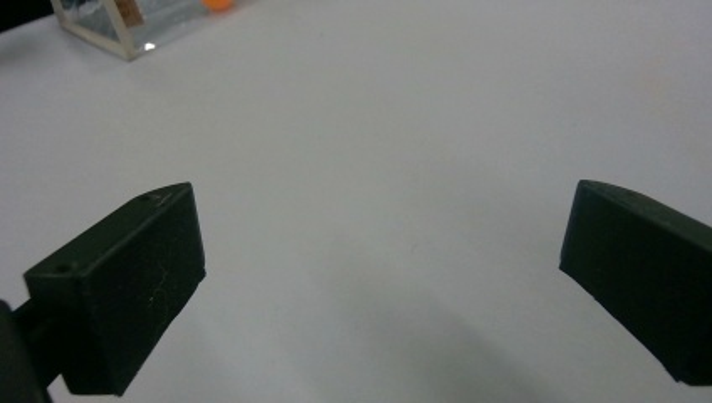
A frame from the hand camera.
Please compute the straight-line distance between the spot at pixel [198, 336] and the spot at pixel [380, 345]. (in inches) Return JSON.
Answer:
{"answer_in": 3.0}
The spot at pixel [198, 336] nearer to the lens than the spot at pixel [556, 145]? Return JSON.
Answer:
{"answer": true}
Is the spot at pixel [86, 101] farther from the camera than the spot at pixel [585, 69]? Return JSON.
Answer:
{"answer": true}
Can you tell me which is farther away, the spot at pixel [131, 170] or the spot at pixel [380, 345]? Return JSON.
Answer:
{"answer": "spot at pixel [131, 170]"}
From the camera, how far is the spot at pixel [151, 26]? (in inches) Return JSON.
Answer:
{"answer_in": 16.8}
